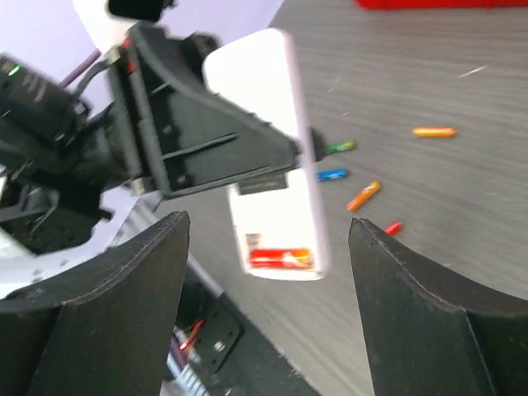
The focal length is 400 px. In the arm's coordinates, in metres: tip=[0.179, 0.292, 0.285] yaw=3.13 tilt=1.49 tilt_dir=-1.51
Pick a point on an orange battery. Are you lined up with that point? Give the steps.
Orange battery: pixel (373, 187)
Spot straight below the gripper: (485, 342)
Offset right in the picture ~ -0.067 m
Offset up in the picture ~ 0.167 m
Picture right, in the arm's axes = (cos(yaw), sin(yaw)) = (cos(3.13), sin(3.13)) = (-1.000, 0.012)
Picture up, in the arm's axes = (-sin(yaw), cos(yaw)) = (-0.012, -1.000)
Move = offset right * picture right + offset up * picture up = -0.067 * (-1.000, 0.012) + 0.167 * (-0.012, -1.000) = (0.065, -0.168) m
Goal = tip + move = (0.179, 0.292) + (0.065, -0.168) = (0.244, 0.124) m
Distance to move = sqrt(0.065**2 + (-0.168)**2) = 0.180 m
Lined up (within 0.02 m)? 0.180 >= 0.02, so no
